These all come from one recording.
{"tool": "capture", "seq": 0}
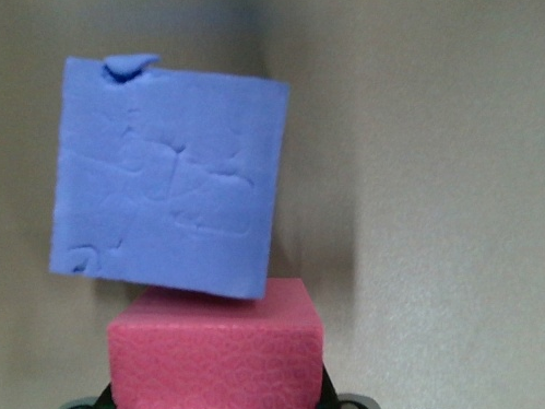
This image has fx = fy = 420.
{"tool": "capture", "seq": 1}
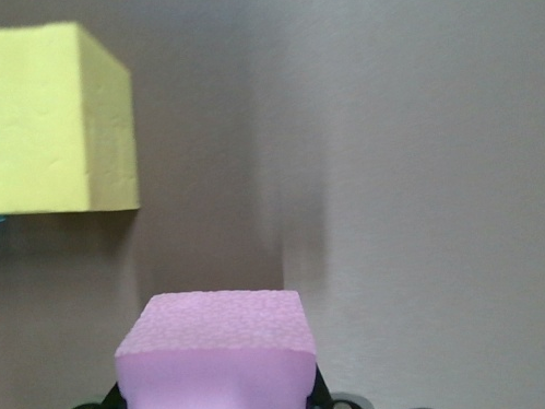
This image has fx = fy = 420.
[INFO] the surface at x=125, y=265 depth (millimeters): 197
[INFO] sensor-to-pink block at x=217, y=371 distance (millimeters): 116
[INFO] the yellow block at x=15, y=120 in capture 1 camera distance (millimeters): 137
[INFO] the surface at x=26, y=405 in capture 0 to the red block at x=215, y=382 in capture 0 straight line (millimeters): 130
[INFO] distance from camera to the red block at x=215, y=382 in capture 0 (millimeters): 110
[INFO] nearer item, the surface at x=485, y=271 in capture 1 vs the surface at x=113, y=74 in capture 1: surface at x=113, y=74 in capture 1
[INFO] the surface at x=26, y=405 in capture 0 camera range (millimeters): 184
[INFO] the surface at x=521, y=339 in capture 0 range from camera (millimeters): 168
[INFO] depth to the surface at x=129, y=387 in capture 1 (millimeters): 116
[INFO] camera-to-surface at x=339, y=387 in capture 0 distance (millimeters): 175
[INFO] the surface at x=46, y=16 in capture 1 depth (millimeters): 195
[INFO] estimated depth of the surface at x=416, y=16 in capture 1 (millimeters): 199
